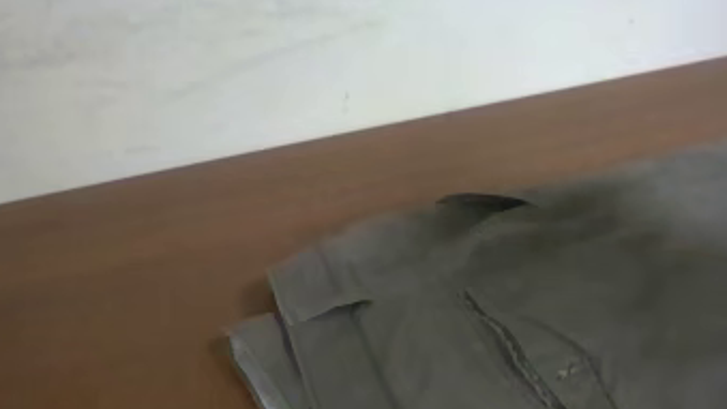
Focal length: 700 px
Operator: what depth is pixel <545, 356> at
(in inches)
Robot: About 14 inches.
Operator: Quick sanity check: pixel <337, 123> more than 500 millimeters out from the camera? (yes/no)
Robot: Yes.
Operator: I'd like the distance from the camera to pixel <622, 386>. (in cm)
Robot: About 34 centimeters.
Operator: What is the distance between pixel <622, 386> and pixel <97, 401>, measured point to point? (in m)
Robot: About 0.27 meters.
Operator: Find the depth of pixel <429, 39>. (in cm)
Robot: About 63 centimeters.
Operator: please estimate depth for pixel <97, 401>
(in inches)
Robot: About 14 inches.
